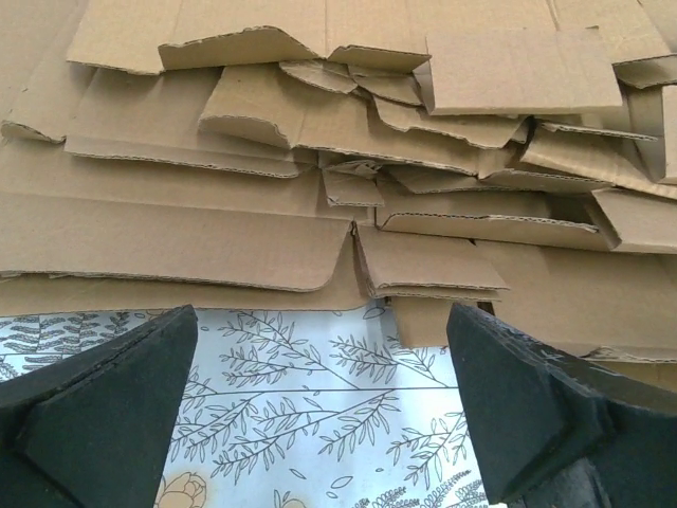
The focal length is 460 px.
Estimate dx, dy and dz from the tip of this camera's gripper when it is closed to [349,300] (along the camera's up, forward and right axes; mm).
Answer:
(2, 33, 11)

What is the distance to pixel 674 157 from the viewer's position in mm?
193

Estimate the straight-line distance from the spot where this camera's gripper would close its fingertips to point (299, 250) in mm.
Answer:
52

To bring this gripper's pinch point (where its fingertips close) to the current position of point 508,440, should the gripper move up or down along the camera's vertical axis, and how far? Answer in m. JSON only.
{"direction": "down", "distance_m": 0.021}

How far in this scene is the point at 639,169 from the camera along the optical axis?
0.662 feet

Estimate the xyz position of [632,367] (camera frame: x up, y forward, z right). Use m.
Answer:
(-0.047, 0.187, 0.120)

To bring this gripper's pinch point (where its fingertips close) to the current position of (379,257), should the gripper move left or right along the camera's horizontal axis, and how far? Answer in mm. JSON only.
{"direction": "right", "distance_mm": 23}

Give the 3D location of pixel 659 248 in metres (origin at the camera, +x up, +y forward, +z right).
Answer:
(0.002, 0.178, 0.124)

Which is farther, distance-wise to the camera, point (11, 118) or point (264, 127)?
point (11, 118)

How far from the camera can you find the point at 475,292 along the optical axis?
18.4cm

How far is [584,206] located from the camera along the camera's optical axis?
20.6 centimetres

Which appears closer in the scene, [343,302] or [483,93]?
[343,302]

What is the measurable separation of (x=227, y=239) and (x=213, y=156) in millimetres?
52

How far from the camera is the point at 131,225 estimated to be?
0.199m

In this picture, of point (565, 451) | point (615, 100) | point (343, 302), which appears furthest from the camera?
point (615, 100)

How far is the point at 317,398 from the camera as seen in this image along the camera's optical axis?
0.650 feet

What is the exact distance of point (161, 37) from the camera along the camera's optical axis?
242 millimetres

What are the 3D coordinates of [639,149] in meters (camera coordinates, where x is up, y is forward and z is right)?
(0.047, 0.209, 0.137)

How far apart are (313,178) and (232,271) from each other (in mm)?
72

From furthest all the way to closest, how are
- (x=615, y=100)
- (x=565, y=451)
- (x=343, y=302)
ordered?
(x=615, y=100)
(x=343, y=302)
(x=565, y=451)

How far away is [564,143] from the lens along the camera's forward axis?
215mm

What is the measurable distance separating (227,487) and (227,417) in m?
0.027

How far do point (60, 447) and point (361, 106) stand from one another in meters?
0.201

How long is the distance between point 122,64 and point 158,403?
180 millimetres

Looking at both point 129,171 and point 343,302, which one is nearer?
point 343,302

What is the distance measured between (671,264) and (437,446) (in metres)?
0.142

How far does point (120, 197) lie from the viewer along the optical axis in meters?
0.215
